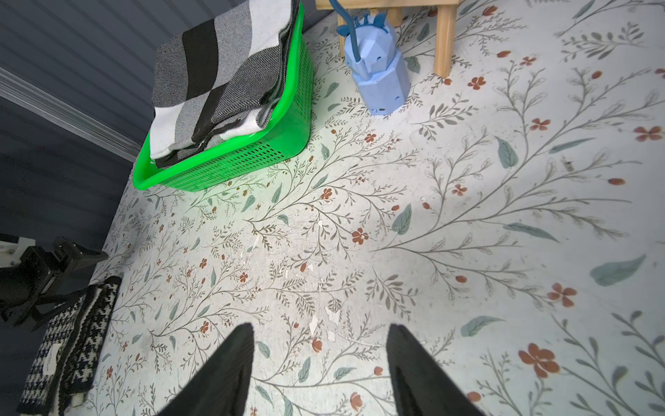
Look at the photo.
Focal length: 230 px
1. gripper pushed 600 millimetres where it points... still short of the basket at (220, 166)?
no
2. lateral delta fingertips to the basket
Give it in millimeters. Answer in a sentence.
Seen from the wrist camera, the basket is offset from the fingertips by 176 millimetres left.
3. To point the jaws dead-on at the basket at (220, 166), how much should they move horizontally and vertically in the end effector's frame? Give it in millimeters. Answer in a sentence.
The in-plane displacement from the gripper axis to the basket at (220, 166) amounts to 176 millimetres left and 32 millimetres down.
